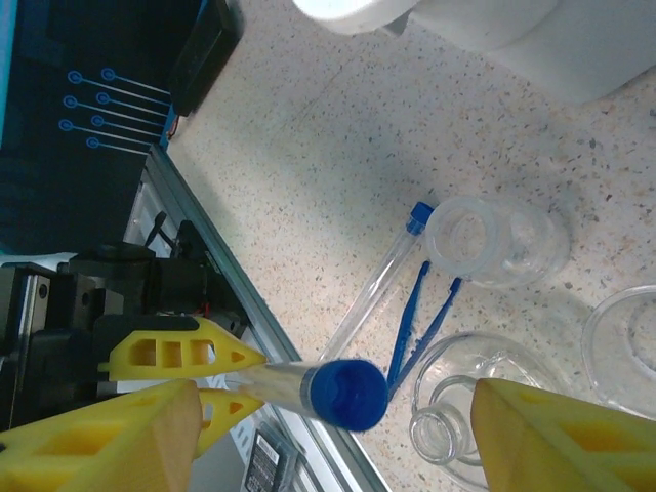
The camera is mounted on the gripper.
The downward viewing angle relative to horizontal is 43°.
